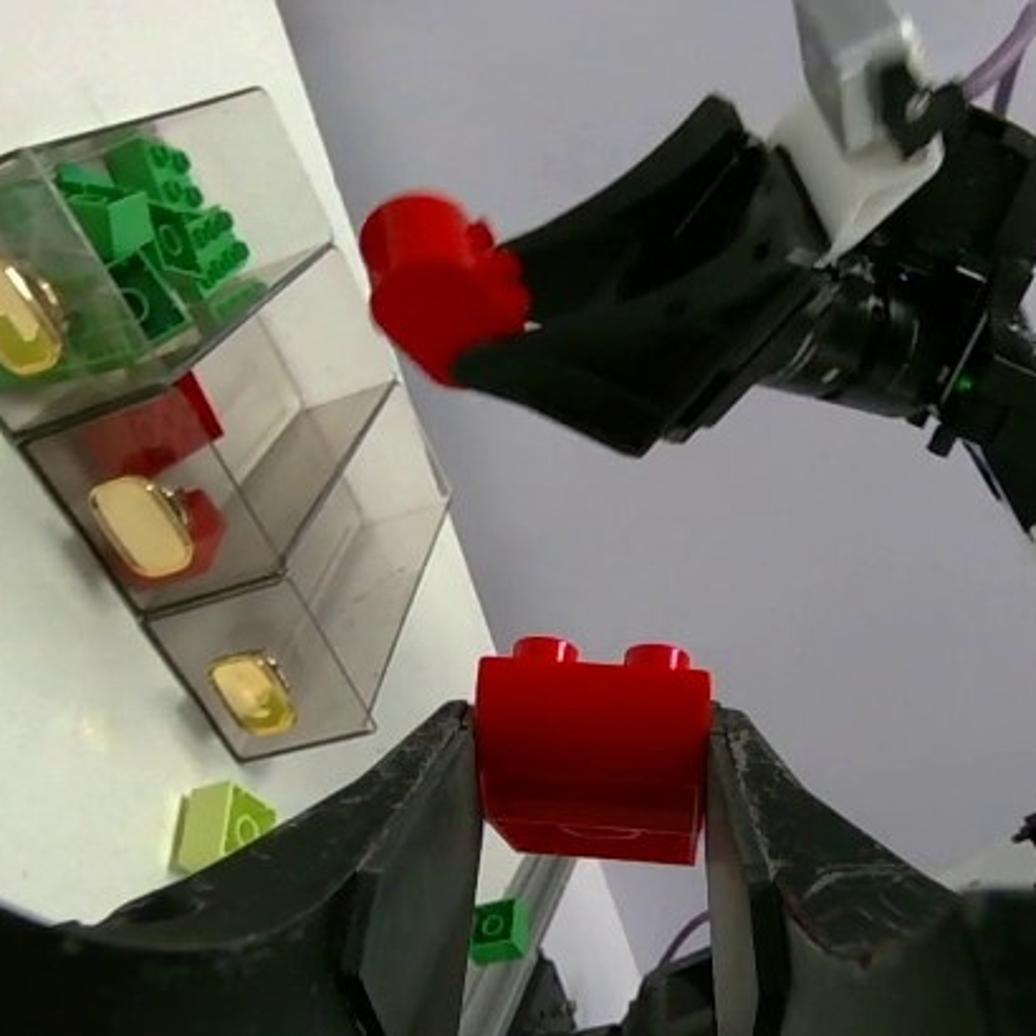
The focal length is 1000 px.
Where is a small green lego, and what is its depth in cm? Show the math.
Pixel: (226, 819)
Opposite edges: (176, 842), (257, 796)
Size in pixels = √((257 - 176)² + (842 - 796)²) = 93 px
True size ≈ 3.4 cm
Depth = focal length · true size / size in pixels = 1000 · 3.4 / 93 = 36.6 cm
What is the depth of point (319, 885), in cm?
8.0
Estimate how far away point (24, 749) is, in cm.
31.9
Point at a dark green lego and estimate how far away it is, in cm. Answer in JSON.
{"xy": [501, 936], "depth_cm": 59.4}
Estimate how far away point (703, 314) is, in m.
0.321
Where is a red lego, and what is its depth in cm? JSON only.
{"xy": [590, 751], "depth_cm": 13.2}
